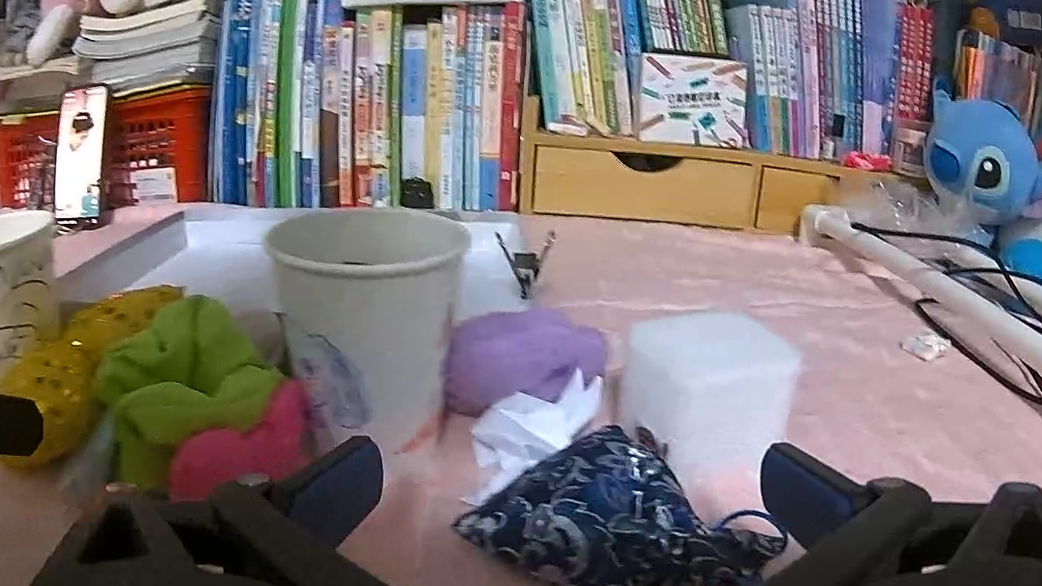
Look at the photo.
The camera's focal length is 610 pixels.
**Question:** Check which of the white foam block at (707, 380) and the navy brocade pouch at (599, 519) is farther from the camera. Reply in plain English.
**Answer:** Between the white foam block at (707, 380) and the navy brocade pouch at (599, 519), the object deeper in the scene is the white foam block.

**Question:** Using depth, how far is the white foam block at (707, 380) from the purple cloth at (500, 354) (metres)? Roughly is fine. Reply in plain English.
**Answer:** The direct distance between the white foam block at (707, 380) and the purple cloth at (500, 354) works out to 0.08 m.

**Question:** Can you tell whether the white foam block at (707, 380) is broader than 0.03 m? Return a boolean.
**Answer:** true

